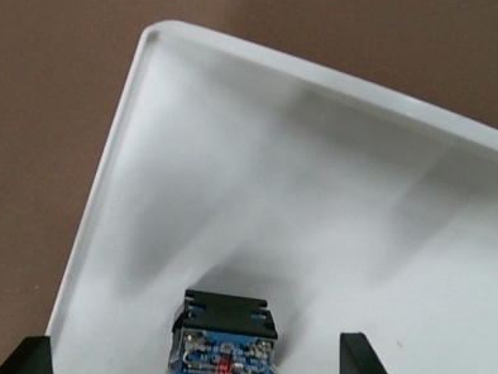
If this photo were cut into a left photo and a right photo, which one, left or right, would the drawer at pixel column 352, row 188 mostly be missing from?
a: right
b: left
b: left
If air were blown at the drawer at pixel column 352, row 188 from the outside inward toward the photo's middle, which way would the drawer at pixel column 352, row 188 be pushed, left or right?
a: right
b: left
b: left
